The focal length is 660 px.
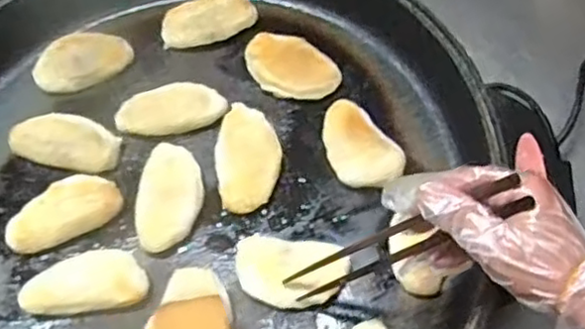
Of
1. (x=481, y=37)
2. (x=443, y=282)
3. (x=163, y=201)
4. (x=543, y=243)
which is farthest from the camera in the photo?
(x=481, y=37)

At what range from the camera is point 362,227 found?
0.580m

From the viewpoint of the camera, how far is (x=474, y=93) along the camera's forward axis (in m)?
0.571

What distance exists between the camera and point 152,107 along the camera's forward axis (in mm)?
636

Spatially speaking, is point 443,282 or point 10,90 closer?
point 443,282

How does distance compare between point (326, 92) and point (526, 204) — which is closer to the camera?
point (526, 204)

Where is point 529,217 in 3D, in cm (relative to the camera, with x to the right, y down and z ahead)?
(14.2, 3.2, 38.2)

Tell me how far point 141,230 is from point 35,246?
89 mm

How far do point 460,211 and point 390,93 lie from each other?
0.873 ft

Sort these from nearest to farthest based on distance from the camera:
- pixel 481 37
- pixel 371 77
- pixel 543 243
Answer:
1. pixel 543 243
2. pixel 371 77
3. pixel 481 37

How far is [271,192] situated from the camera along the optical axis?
0.607 metres

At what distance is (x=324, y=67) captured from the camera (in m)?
0.639

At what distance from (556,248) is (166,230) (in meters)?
0.340

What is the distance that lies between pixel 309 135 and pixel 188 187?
0.400 ft

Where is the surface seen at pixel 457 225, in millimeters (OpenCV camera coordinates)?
(102, 38, 400)

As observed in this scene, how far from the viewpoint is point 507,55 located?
740 mm

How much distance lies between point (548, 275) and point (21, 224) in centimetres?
44.2

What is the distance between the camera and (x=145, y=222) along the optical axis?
58.9 centimetres

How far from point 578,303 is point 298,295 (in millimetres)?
241

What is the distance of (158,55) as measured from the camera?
69.7cm

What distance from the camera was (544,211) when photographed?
38.3 centimetres

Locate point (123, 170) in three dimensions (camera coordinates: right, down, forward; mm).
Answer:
(-155, 5, 635)

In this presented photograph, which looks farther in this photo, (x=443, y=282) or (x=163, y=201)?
(x=163, y=201)
